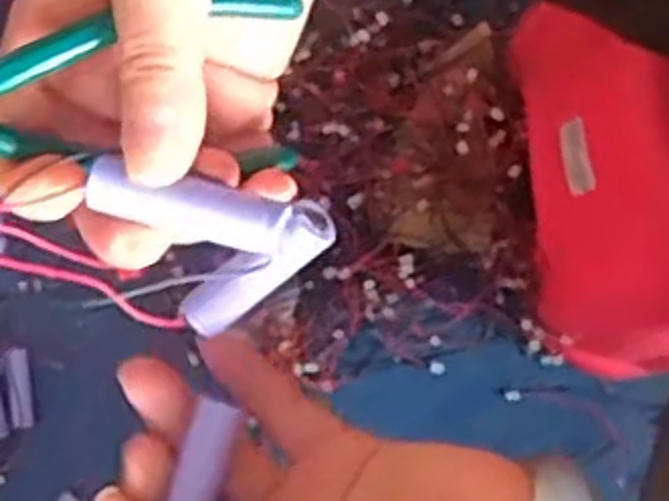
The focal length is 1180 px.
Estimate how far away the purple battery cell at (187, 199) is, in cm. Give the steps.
Opposite edges: (89, 211), (283, 203)
Actual size: about 4.7 cm
Size in pixels = sqrt((283 - 89)^2 + (211 - 203)^2) = 194 px
Depth = focal length * actual size / size in pixels = 1180 * 4.7 / 194 = 28.6 cm
